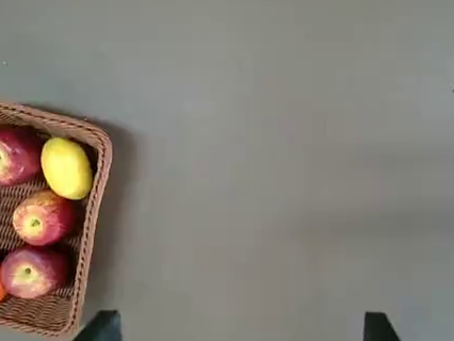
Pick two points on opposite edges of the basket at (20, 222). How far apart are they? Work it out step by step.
Actual size ≈ 30.1 cm
Opposite edges: (0, 324), (42, 111)
Size in pixels = √((42 − 0)² + (324 − 111)²) = 217 px
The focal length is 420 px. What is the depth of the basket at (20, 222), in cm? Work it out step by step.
Depth = focal length × actual size ÷ size in pixels = 420 × 30.1 ÷ 217 = 58.3 cm
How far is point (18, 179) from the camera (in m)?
0.548
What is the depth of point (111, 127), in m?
0.582
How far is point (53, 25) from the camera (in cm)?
56.6
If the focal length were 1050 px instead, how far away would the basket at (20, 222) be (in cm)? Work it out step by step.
Depth = focal length × actual size ÷ size in pixels = 1050 × 30.1 ÷ 217 = 145.6 cm
